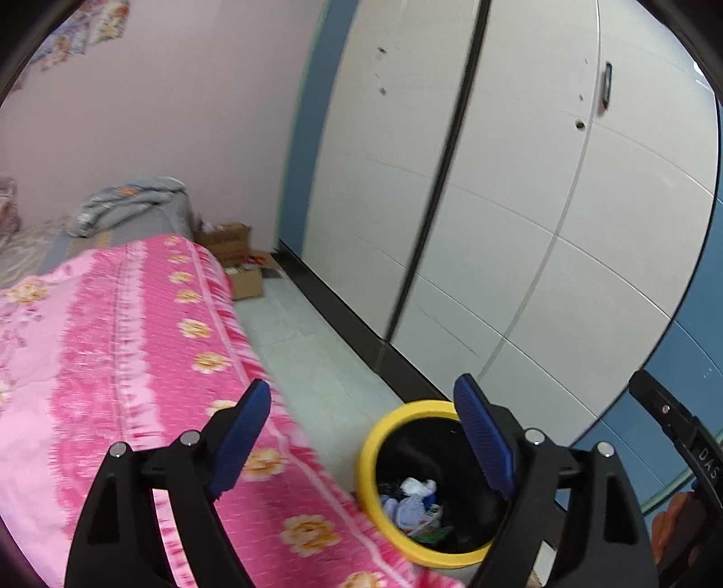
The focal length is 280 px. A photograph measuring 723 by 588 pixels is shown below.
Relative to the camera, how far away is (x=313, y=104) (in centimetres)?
118.0

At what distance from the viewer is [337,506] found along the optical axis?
0.23 m

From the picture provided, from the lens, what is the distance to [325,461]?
0.82 meters

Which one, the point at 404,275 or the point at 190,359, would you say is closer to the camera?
the point at 190,359

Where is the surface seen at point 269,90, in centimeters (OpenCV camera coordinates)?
(-52.3, -124.2, 116.4)

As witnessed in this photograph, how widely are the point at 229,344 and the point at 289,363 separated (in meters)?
0.78

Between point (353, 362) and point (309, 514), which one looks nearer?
point (309, 514)

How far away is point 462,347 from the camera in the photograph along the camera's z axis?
2.676 ft

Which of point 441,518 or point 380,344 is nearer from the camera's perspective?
point 441,518

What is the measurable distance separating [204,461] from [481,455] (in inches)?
3.54

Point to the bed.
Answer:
(113, 362)

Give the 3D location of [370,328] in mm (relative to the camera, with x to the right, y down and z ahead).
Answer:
(39, 87, 1169)

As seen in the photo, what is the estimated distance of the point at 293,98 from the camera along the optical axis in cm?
127.3

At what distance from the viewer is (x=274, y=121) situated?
1306mm

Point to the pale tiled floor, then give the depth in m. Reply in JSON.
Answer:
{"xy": [312, 362], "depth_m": 1.188}

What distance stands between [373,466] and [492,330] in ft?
1.84

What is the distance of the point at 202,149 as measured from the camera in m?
1.16

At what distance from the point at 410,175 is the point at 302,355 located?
0.86 meters

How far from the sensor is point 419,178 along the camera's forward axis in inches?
32.11
